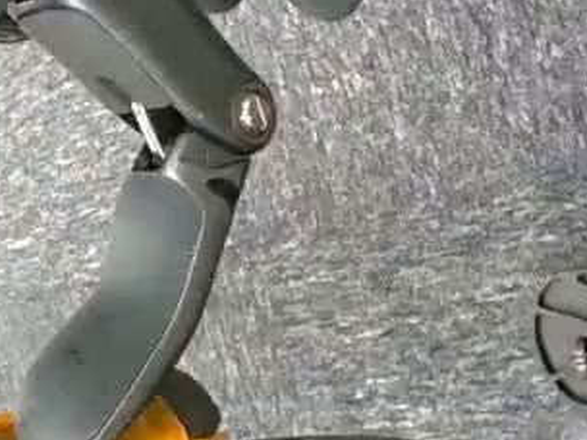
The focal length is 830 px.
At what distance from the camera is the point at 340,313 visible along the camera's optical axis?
2.425 ft

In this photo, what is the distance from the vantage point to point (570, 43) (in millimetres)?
591

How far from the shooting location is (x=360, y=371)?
73.7 centimetres

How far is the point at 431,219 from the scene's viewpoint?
673 millimetres

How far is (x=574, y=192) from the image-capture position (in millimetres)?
606

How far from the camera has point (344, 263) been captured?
0.727m

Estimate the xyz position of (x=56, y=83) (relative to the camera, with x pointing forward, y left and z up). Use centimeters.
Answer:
(88.6, 26.0, 14.9)

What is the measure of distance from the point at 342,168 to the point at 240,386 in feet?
0.831

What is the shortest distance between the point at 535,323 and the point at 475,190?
0.109 m

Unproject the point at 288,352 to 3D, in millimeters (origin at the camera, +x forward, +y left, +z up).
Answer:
(779, 6, -124)

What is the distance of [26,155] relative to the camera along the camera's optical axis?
934 millimetres

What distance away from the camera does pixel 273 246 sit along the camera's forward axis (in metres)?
0.767

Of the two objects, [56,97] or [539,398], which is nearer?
[539,398]

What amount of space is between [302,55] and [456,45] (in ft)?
0.455

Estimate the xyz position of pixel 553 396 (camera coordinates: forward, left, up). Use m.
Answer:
(0.640, -0.193, -0.133)

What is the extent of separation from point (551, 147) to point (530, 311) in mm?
125

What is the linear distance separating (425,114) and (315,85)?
10.4cm

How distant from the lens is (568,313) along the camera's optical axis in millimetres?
610

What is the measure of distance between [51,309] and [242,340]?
0.911 feet
